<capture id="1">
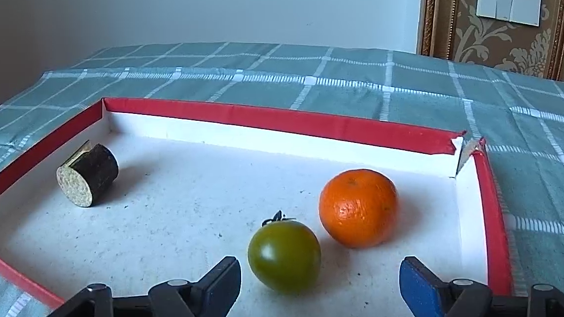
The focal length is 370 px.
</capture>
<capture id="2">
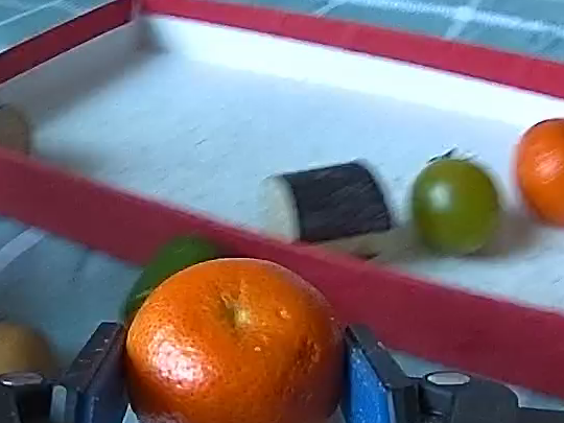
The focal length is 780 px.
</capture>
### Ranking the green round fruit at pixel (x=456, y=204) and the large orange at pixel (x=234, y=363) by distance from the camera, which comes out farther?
green round fruit

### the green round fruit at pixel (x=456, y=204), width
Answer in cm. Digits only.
3.3

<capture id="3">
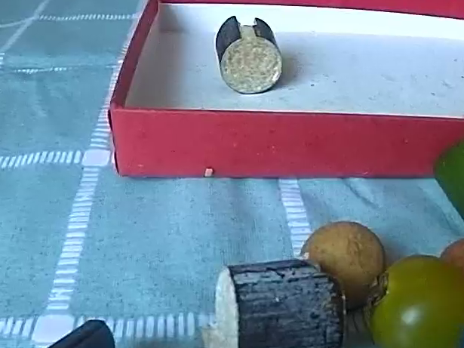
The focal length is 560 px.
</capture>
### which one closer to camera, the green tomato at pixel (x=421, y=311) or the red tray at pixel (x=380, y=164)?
green tomato

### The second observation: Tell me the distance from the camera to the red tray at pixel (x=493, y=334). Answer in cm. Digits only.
20.9

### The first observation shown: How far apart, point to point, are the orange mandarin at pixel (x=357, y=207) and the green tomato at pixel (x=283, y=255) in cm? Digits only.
4.6

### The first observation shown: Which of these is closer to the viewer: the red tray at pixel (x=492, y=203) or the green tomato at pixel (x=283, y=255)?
green tomato

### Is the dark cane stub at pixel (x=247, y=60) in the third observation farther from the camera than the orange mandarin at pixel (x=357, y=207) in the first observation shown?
yes

